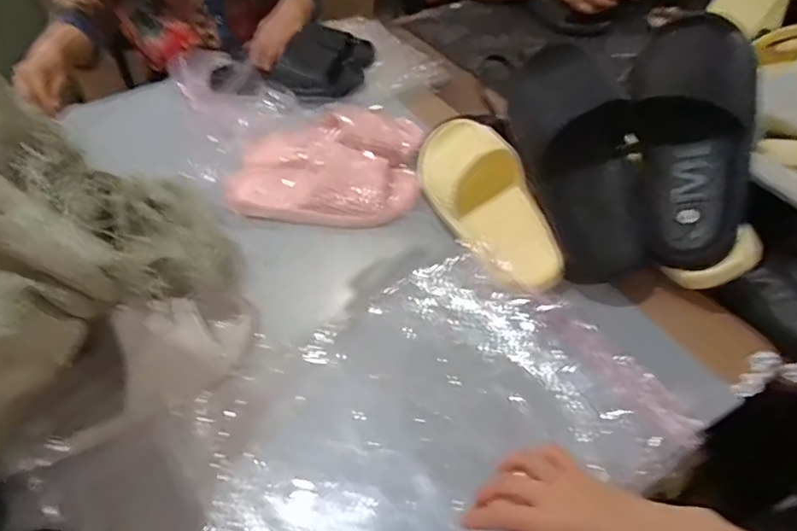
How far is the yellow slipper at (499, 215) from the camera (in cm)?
60.1
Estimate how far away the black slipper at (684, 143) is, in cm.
54.2
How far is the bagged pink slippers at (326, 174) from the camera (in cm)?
69.9
